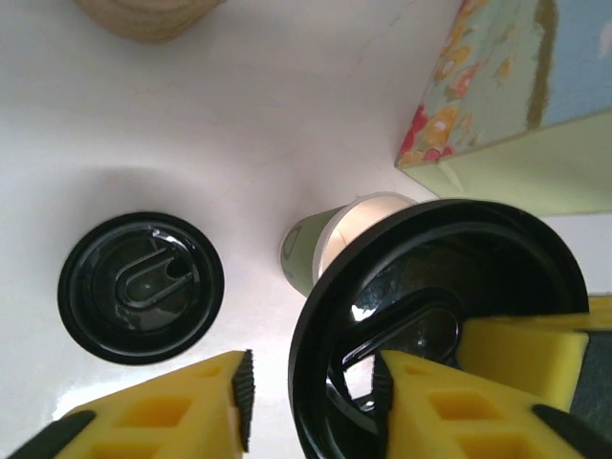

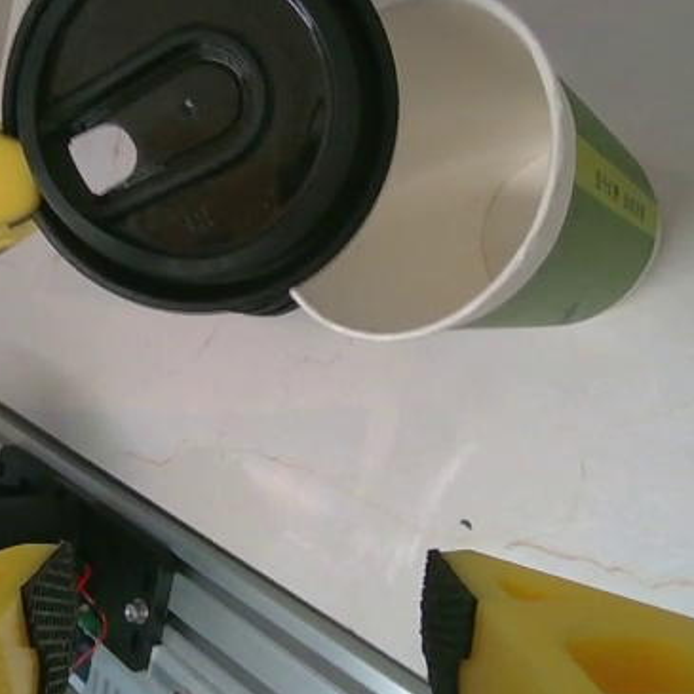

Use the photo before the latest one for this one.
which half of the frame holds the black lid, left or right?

left

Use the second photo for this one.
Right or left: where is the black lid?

left

